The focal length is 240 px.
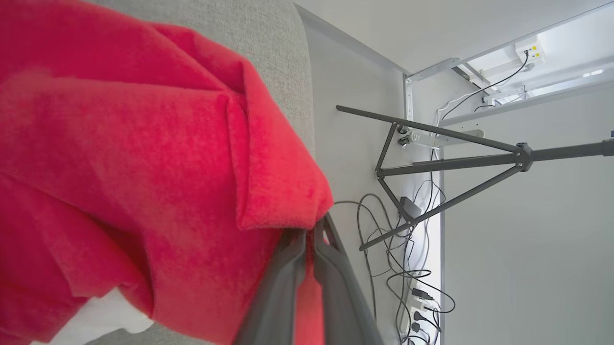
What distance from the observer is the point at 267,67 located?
23.0cm

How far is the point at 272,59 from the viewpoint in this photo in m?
0.24

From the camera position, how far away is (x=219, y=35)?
20.2 cm

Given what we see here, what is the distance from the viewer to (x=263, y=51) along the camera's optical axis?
0.23 m

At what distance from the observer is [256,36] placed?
228 mm

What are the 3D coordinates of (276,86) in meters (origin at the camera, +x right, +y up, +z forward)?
(-0.029, 0.085, 0.234)

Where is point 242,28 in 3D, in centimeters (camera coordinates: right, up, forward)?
(-6.0, 13.6, 21.9)

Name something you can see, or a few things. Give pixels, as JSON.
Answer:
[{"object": "garment", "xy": [144, 158]}, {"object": "dark tripod", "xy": [431, 162]}]

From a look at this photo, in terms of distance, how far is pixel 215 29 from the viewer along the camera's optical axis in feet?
0.66

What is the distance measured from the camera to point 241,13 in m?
0.22

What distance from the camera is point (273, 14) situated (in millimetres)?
247
